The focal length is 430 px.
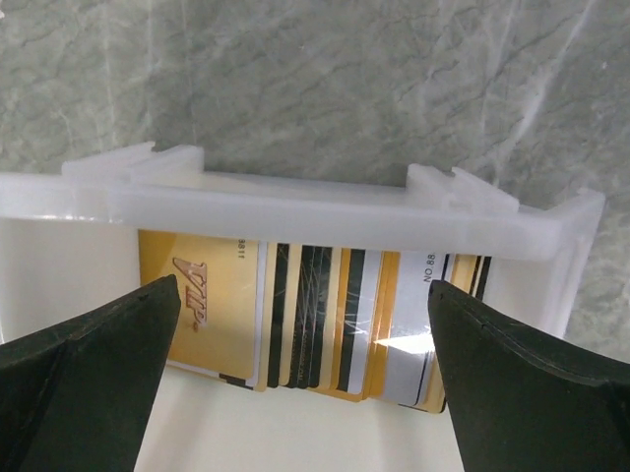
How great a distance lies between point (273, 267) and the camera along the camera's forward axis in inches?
6.18

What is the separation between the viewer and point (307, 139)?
0.168 meters

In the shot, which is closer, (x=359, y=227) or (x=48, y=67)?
(x=359, y=227)

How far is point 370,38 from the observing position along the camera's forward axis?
155 mm

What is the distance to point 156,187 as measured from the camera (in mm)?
99

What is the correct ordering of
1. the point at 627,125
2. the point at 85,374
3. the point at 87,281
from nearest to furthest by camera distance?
the point at 85,374
the point at 87,281
the point at 627,125

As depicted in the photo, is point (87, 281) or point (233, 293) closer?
point (87, 281)

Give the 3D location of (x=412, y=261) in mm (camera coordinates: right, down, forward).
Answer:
(35, 9, 154)

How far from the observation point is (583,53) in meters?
0.154

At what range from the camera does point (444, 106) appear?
162 millimetres

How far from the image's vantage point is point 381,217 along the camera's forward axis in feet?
0.320

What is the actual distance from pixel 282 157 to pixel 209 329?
74 millimetres

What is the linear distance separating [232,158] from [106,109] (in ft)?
0.173

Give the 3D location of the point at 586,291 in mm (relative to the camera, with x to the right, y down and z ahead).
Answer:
(118, 24, 184)

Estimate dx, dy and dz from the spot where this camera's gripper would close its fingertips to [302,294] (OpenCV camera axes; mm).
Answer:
(0, 4, 11)

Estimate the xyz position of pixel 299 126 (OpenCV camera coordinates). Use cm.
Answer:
(-0.6, -4.3, 16.6)

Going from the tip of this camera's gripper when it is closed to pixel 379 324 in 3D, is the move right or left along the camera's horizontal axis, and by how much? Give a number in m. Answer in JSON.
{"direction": "right", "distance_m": 0.030}

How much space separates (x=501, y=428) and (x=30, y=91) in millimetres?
195

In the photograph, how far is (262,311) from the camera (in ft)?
0.536

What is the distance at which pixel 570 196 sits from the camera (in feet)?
0.558

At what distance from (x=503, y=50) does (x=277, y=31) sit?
8.3cm

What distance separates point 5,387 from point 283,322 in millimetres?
104

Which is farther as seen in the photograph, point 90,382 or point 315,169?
point 315,169

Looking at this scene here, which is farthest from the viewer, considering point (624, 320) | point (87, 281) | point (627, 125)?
point (624, 320)

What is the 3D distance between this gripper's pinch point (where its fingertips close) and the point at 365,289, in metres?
0.026

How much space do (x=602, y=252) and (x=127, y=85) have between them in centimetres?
20.5

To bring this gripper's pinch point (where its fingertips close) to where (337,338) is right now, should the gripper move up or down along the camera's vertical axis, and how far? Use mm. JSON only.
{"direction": "down", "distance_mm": 22}
